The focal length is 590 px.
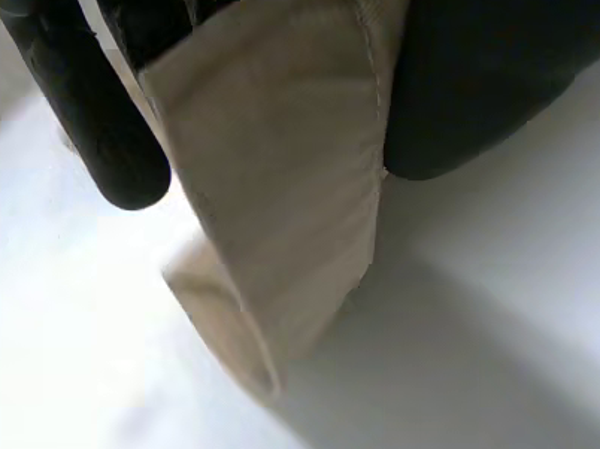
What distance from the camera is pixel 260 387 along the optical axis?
0.818 feet

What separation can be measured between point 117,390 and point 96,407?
0.048 ft

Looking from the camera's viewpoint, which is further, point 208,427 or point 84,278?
point 84,278

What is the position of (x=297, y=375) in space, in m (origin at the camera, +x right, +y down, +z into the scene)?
(-0.001, 0.063, 0.247)

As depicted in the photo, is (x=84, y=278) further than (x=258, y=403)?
Yes

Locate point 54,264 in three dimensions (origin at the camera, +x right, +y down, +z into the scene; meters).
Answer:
(-0.178, 0.029, 0.423)

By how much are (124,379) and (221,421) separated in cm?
7.8

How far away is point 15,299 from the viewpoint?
42.6 centimetres

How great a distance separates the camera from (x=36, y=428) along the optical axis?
323 millimetres

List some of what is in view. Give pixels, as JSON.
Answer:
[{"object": "tan cloth", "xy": [273, 148]}]

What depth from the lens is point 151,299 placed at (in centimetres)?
33.7

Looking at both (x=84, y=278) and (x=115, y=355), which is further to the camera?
(x=84, y=278)

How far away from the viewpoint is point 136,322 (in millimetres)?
331

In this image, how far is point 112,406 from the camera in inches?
11.83

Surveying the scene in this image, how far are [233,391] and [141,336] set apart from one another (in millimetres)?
85

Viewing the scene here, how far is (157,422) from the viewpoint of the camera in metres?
0.276

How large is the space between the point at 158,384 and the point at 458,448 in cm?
15.4

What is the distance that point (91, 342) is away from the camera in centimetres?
34.3
